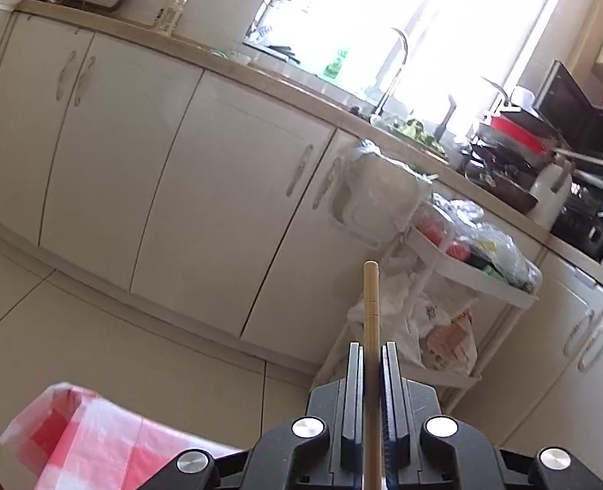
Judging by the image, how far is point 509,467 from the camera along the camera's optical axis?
6.3 cm

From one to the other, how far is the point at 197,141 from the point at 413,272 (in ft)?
2.02

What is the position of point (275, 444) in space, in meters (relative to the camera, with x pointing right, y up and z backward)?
(-0.007, -0.043, -0.073)

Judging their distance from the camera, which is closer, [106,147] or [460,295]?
[460,295]

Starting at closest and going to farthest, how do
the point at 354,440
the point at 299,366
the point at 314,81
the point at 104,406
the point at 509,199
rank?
the point at 354,440
the point at 104,406
the point at 509,199
the point at 299,366
the point at 314,81

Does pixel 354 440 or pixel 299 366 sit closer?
pixel 354 440

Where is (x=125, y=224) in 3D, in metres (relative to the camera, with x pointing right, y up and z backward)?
(-0.504, 0.061, -0.970)

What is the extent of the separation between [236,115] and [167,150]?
0.654ft

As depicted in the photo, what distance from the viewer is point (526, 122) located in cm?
113.6

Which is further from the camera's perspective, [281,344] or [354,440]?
[281,344]

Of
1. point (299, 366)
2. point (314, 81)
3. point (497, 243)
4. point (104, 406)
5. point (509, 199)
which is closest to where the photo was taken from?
point (104, 406)

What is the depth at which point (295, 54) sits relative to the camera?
1.35 meters

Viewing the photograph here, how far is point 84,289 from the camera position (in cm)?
104.6

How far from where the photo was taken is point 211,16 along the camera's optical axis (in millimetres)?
1219

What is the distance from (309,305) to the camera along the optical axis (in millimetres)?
1051

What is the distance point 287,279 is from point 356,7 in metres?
1.14

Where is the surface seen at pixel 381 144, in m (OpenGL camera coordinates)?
(0.193, 0.251, -0.886)

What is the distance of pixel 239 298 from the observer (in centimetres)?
105.0

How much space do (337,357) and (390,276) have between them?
0.28 metres

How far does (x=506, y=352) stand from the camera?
0.98 meters

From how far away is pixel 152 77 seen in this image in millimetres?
832

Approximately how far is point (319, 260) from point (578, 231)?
904 millimetres

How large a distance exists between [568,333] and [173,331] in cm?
114.8
